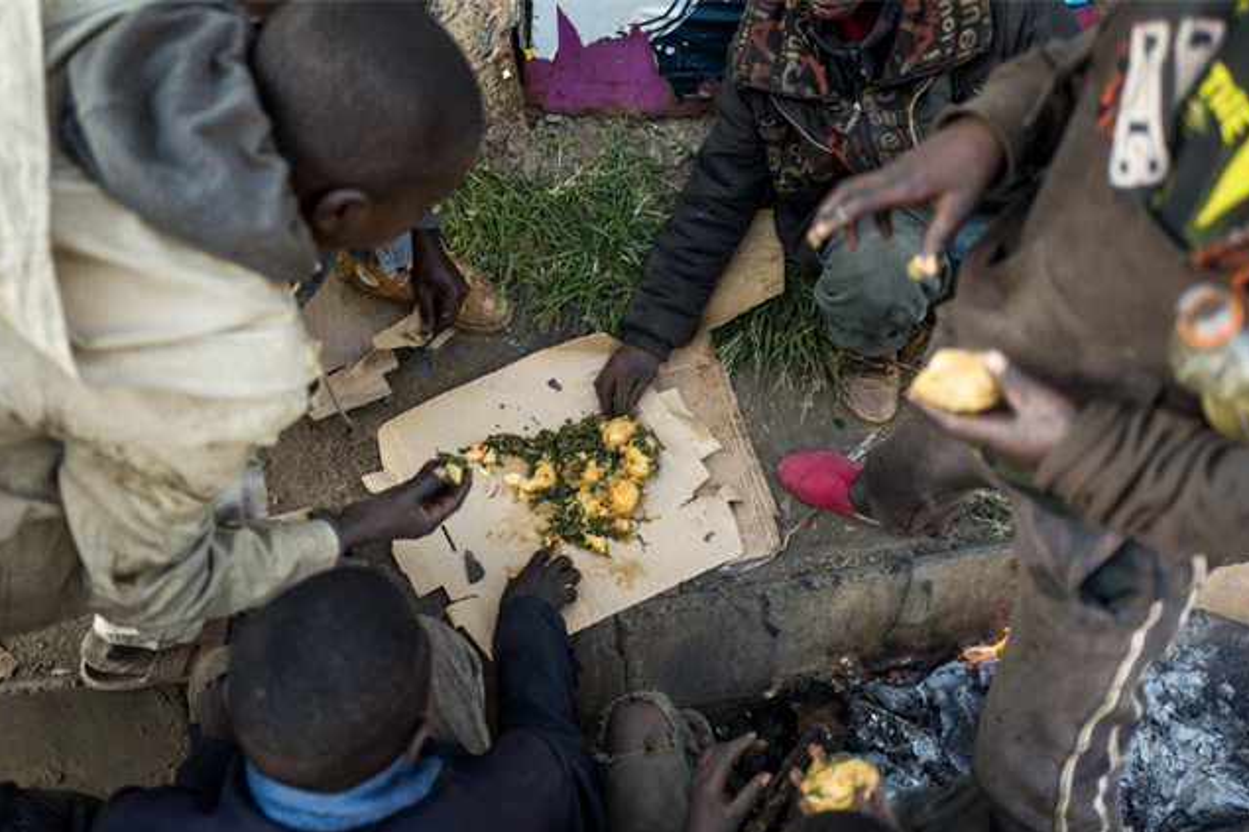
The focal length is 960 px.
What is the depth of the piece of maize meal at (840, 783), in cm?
202.5
